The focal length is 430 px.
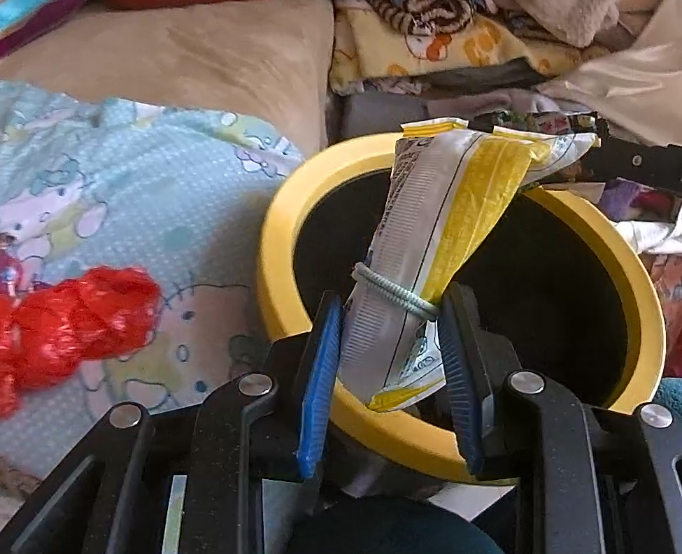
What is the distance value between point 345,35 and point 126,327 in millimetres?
787

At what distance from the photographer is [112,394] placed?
0.670 feet

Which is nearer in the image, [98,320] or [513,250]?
[98,320]

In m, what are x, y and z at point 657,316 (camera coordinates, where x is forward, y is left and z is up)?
(0.233, -0.209, -0.036)

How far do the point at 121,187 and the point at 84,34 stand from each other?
506mm

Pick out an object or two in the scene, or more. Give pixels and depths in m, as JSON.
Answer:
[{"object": "yellow bin", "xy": [281, 233], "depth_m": 0.240}, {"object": "light blue bedsheet", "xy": [105, 191], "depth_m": 0.295}, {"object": "crumpled red plastic bag", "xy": [35, 337], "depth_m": 0.180}]

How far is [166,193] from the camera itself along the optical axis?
0.993 ft

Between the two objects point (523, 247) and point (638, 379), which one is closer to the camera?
point (638, 379)

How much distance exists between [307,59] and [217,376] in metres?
0.526

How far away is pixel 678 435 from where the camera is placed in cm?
5.7

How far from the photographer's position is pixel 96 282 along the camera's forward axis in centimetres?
22.3

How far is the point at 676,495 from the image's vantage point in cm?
4.6

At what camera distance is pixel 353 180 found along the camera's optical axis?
1.017 feet

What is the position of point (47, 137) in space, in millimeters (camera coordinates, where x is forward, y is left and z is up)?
(332, 291, 118)

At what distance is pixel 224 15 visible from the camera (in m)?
0.618

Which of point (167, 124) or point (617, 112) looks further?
point (617, 112)

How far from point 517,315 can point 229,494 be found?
36.2 centimetres

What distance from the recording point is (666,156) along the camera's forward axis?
13.9cm
